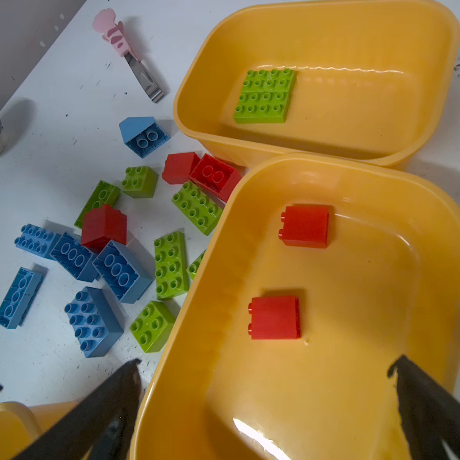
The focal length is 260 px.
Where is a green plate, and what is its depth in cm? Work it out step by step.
Pixel: (265, 95)
Opposite edges: (258, 123), (272, 68)
Size in the image = √((272 − 258)² + (123 − 68)²) = 57 px
Actual size ≈ 7.1 cm
Distance from the camera = focal length × actual size ÷ size in the image = 260 × 7.1 ÷ 57 = 32.4 cm
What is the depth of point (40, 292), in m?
0.326
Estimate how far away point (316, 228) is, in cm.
22.6
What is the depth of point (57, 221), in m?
0.362
